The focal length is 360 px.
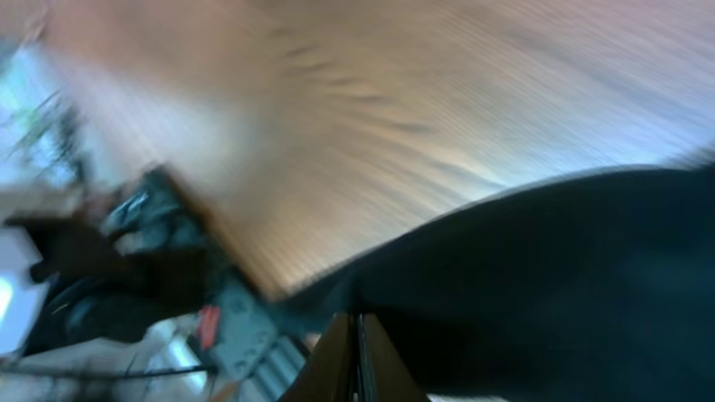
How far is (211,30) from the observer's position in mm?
394

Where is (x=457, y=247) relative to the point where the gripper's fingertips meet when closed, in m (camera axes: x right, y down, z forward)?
(0.074, -0.001, 0.162)

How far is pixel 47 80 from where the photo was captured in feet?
1.842

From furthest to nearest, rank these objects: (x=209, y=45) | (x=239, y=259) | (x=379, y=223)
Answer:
(x=209, y=45)
(x=239, y=259)
(x=379, y=223)

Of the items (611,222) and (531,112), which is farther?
(531,112)

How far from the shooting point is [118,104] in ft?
1.535

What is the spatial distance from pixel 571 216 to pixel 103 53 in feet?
1.935

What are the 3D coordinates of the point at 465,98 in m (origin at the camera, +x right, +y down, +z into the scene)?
(0.082, -0.074, 0.265)

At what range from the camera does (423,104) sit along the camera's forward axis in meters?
0.280

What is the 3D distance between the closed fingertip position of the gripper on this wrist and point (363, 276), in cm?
18.4

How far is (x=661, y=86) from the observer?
213 mm

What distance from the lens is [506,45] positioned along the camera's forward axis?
0.833 ft

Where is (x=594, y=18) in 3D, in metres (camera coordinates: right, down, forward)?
(0.155, -0.116, 0.230)

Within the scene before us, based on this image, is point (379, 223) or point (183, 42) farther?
point (183, 42)

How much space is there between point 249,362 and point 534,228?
10.20 inches

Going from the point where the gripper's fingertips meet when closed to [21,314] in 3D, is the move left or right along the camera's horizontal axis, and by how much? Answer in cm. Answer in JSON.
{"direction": "left", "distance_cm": 19.2}

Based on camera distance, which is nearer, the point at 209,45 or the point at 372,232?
the point at 372,232

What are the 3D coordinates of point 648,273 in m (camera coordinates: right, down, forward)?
(0.171, 0.043, 0.209)

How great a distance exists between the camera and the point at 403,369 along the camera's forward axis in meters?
0.064

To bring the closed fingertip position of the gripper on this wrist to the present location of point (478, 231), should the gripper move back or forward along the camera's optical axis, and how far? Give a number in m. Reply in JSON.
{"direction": "forward", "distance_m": 0.157}

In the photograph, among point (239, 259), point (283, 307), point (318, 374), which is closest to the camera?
point (318, 374)

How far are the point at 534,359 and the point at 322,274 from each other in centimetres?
16.9

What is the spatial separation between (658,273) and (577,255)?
0.135ft

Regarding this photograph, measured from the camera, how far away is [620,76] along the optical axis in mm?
222

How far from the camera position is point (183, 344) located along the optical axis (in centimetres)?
36.3

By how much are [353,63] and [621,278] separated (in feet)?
0.817

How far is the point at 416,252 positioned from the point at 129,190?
0.372 m
